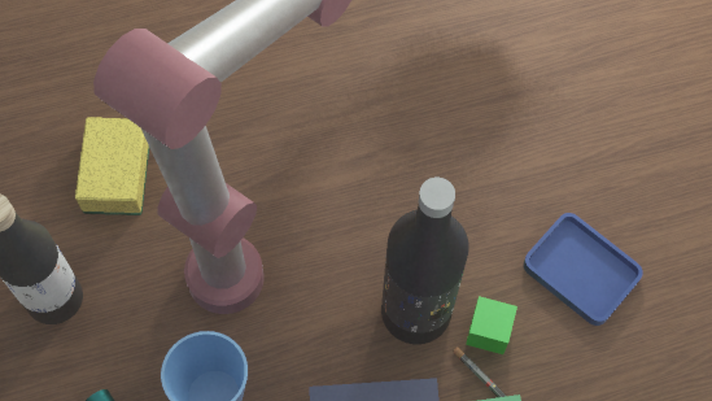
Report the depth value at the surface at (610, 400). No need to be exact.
47 in.
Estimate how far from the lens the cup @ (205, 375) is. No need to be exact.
47 in.
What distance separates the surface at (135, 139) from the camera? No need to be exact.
50 in.
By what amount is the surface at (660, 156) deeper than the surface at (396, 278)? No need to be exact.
9 in.
